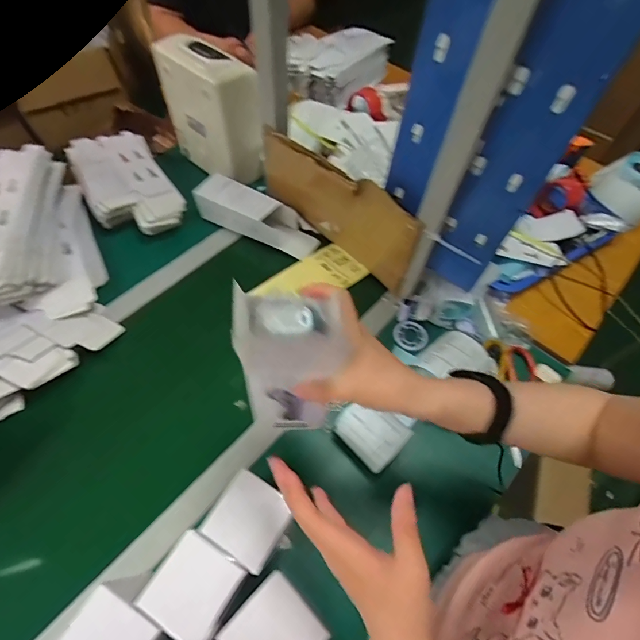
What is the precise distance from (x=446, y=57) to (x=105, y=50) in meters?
2.018

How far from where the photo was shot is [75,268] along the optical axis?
658 mm

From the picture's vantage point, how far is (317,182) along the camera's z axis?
0.670 m

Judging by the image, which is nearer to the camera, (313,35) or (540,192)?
(540,192)

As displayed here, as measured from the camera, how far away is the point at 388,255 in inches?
26.63

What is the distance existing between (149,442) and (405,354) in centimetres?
53.4

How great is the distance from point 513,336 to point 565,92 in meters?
0.397

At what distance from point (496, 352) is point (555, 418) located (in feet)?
1.171

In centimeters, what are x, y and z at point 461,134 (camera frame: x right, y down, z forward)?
(17.8, -23.3, 48.2)

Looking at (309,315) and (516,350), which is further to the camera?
(516,350)

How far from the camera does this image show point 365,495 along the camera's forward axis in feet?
1.823

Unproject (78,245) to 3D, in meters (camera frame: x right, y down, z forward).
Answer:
(-0.440, -0.135, 0.697)

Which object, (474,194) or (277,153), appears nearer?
(474,194)

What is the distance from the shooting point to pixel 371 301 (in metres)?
0.750

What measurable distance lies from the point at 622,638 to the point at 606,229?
78.3 cm

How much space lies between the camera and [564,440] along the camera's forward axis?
1.082 feet

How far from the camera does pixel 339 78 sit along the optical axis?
82.4cm

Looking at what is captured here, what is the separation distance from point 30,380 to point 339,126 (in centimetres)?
69.0

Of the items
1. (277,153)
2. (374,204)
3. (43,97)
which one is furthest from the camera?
(43,97)

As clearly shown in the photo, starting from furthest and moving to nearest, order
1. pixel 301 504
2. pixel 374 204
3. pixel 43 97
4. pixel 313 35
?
pixel 43 97 > pixel 313 35 > pixel 374 204 > pixel 301 504

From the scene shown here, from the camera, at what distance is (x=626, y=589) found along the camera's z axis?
0.187 meters

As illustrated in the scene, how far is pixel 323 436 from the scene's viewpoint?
0.585 m

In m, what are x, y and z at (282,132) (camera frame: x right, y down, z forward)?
(-0.067, -0.336, 0.688)
